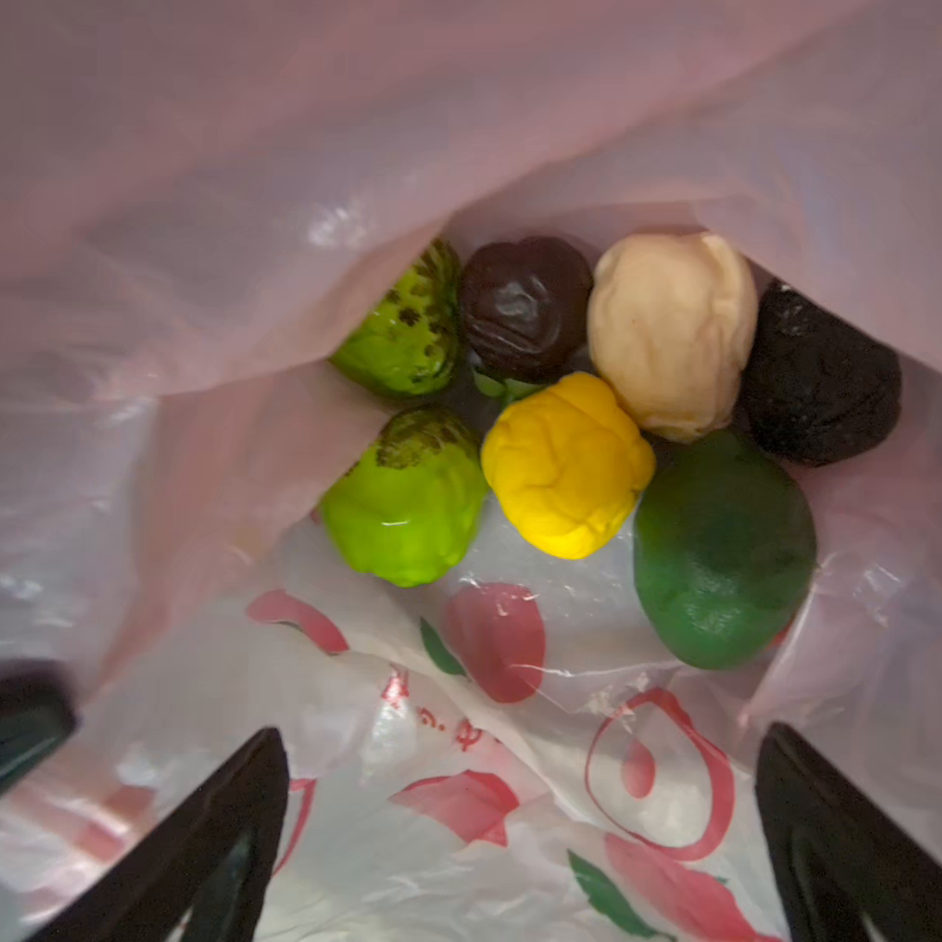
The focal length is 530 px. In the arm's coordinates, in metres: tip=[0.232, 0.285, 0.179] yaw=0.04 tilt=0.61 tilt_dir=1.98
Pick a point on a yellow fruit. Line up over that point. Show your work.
Yellow fruit: at (568, 459)
Where the gripper would land: (595, 601)
Error right in the image ≈ -0.003 m
Error up in the image ≈ 0.059 m
Image right, in the arm's axes = (cos(yaw), sin(yaw)) = (cos(0.04), sin(0.04)) = (0.999, 0.040)
Image up, in the arm's axes = (-sin(yaw), cos(yaw)) = (-0.040, 0.999)
Move = error right × image right + error up × image up = -0.003 × (0.999, 0.040) + 0.059 × (-0.040, 0.999) = (-0.005, 0.059) m
New position = tip + move = (0.232, 0.285) + (-0.005, 0.059) = (0.227, 0.344) m
Length of the move = √((-0.005)² + 0.059²) = 0.059 m
Lined up to begin with (within 0.02 m)? 0.059 ≥ 0.02, so no
